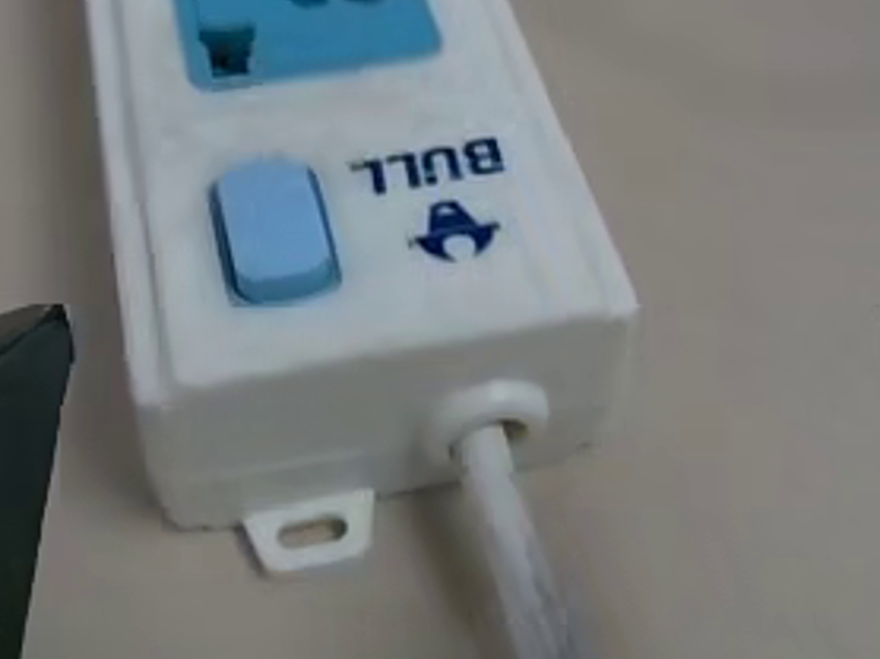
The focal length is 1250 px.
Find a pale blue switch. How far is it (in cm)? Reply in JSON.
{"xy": [264, 232], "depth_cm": 13.9}
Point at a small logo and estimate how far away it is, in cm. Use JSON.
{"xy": [451, 207], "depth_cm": 14.4}
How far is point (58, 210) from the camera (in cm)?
19.4
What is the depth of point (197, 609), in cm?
15.1
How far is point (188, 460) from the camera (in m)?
0.141
